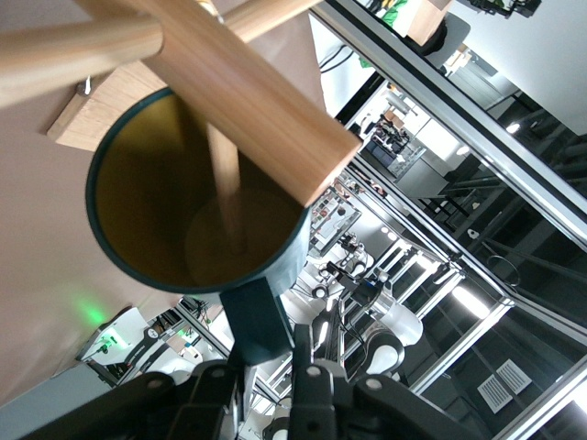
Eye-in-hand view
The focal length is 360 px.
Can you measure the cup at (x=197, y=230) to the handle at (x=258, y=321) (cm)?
about 8.1 centimetres
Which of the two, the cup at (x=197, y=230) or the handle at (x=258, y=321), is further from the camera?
the cup
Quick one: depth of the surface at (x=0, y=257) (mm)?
about 482 millimetres
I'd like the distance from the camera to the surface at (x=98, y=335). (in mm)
about 1056 millimetres
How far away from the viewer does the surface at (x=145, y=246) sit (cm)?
about 14.0 centimetres
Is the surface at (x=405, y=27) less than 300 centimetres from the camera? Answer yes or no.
yes
